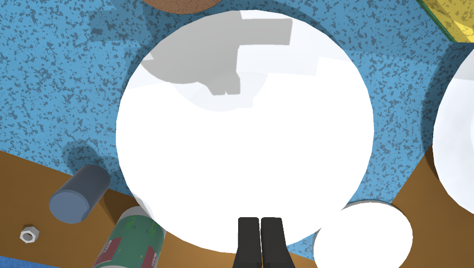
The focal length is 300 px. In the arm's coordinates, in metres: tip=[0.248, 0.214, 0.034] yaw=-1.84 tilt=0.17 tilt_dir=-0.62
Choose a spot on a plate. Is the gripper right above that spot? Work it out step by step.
Plate: at (244, 128)
Spot straight below the gripper: (244, 149)
Offset right in the image ≈ 0.000 m
Offset up in the image ≈ 0.019 m
Image right, in the arm's axes = (cos(yaw), sin(yaw)) = (cos(-1.84), sin(-1.84)) = (-0.266, -0.964)
Image up, in the arm's axes = (-sin(yaw), cos(yaw)) = (0.964, -0.266)
Move = offset right * image right + offset up * image up = 0.000 * (-0.266, -0.964) + 0.019 * (0.964, -0.266) = (0.018, -0.005) m
Target = tip + move = (0.248, 0.214) + (0.018, -0.005) = (0.266, 0.209) m
Length of the move = sqrt(0.018^2 + (-0.005)^2) = 0.019 m
Lined up (within 0.02 m)? 0.019 < 0.02, so yes
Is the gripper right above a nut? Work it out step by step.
Nut: at (27, 237)
Spot straight below the gripper: (244, 149)
Offset right in the image ≈ -0.204 m
Offset up in the image ≈ -0.085 m
Image right, in the arm's axes = (cos(yaw), sin(yaw)) = (cos(-1.84), sin(-1.84)) = (-0.266, -0.964)
Image up, in the arm's axes = (-sin(yaw), cos(yaw)) = (0.964, -0.266)
Move = offset right * image right + offset up * image up = -0.204 * (-0.266, -0.964) + (-0.085) * (0.964, -0.266) = (-0.028, 0.219) m
Target = tip + move = (0.248, 0.214) + (-0.028, 0.219) = (0.220, 0.433) m
Length of the move = sqrt((-0.028)^2 + 0.219^2) = 0.221 m
Lined up (within 0.02 m)? 0.221 >= 0.02, so no
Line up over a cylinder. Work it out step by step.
Cylinder: at (80, 194)
Spot straight below the gripper: (244, 149)
Offset right in the image ≈ -0.125 m
Offset up in the image ≈ -0.017 m
Image right, in the arm's axes = (cos(yaw), sin(yaw)) = (cos(-1.84), sin(-1.84)) = (-0.266, -0.964)
Image up, in the arm's axes = (-sin(yaw), cos(yaw)) = (0.964, -0.266)
Move = offset right * image right + offset up * image up = -0.125 * (-0.266, -0.964) + (-0.017) * (0.964, -0.266) = (0.017, 0.125) m
Target = tip + move = (0.248, 0.214) + (0.017, 0.125) = (0.265, 0.339) m
Length of the move = sqrt(0.017^2 + 0.125^2) = 0.126 m
Lined up already (within 0.02 m)? 0.126 >= 0.02, so no
